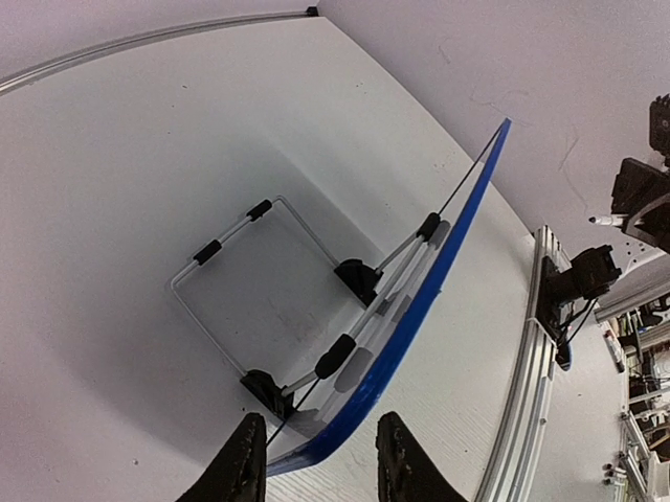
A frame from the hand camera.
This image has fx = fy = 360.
Pixel (227, 314) is it farther from camera than pixel (408, 187)? Answer: no
Pixel (508, 395) is it farther from camera than pixel (610, 124)? Answer: no
Pixel (428, 409) is it farther from camera than pixel (160, 202)? Answer: yes
Using depth, how far is pixel (610, 124) from pixel (408, 187)? Answer: 476 mm
